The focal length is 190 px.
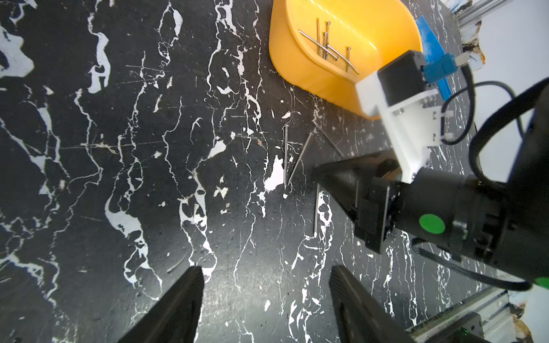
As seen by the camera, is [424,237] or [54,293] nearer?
[54,293]

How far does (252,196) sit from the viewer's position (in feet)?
0.690

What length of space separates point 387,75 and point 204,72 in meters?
0.174

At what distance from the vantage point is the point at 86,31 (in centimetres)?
16.0

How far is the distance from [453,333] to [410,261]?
0.162 metres

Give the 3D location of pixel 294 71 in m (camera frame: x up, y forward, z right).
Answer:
(0.105, 0.221, 0.030)

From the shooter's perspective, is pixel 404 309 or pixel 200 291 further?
pixel 404 309

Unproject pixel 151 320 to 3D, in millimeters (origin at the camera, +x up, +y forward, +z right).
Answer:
(-46, 62, -38)

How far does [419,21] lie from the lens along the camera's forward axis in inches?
17.58

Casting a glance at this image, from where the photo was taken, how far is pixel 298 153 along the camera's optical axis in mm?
246

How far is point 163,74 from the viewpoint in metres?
0.184

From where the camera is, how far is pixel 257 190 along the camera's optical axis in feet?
0.701

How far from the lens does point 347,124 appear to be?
0.293 metres

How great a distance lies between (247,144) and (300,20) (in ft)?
0.626

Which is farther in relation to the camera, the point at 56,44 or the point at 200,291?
the point at 56,44

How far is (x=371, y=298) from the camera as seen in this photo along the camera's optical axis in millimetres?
70

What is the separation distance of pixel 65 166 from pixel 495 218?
12.39 inches
